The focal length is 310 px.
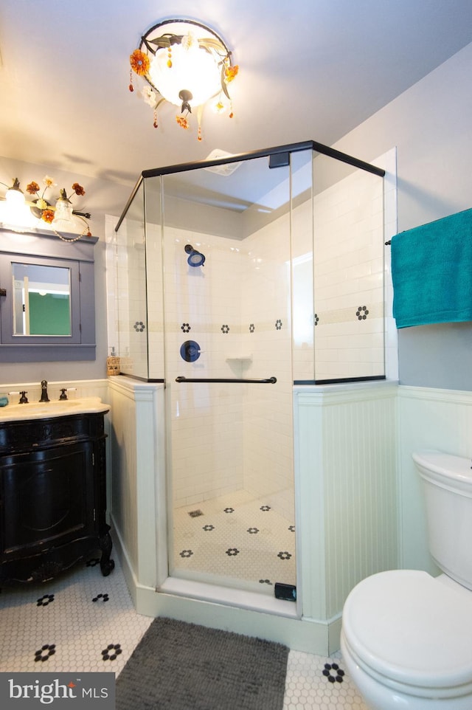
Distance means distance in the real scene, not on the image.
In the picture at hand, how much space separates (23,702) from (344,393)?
160 cm

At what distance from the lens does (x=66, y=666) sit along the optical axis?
1196mm

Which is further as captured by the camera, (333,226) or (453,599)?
(333,226)

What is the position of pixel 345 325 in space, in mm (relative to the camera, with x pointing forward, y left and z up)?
(1659, -594, 162)

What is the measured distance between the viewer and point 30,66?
1.27 m

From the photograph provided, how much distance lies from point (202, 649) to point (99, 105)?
248 centimetres

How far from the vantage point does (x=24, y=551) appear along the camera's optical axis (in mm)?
1464

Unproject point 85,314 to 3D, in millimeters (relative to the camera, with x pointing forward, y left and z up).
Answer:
(2035, 1004, 272)

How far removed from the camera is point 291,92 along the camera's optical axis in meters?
1.43

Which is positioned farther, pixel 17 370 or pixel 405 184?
pixel 17 370

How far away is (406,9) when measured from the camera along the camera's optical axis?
109 centimetres

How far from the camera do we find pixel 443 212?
4.26ft

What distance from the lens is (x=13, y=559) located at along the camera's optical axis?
144 centimetres

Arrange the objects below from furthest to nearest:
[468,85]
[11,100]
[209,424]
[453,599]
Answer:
[209,424] → [11,100] → [468,85] → [453,599]

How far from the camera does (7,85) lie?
136cm

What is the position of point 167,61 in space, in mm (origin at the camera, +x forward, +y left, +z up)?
(1128, 252, 1082)

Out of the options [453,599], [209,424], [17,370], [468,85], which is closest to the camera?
[453,599]

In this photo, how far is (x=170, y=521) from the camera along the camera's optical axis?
1.56 metres

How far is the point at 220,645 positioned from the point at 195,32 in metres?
2.42

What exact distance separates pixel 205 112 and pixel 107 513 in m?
2.53

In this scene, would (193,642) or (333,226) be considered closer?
(193,642)

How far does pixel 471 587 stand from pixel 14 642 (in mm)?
1819

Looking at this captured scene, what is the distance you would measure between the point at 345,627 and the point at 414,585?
0.28 meters
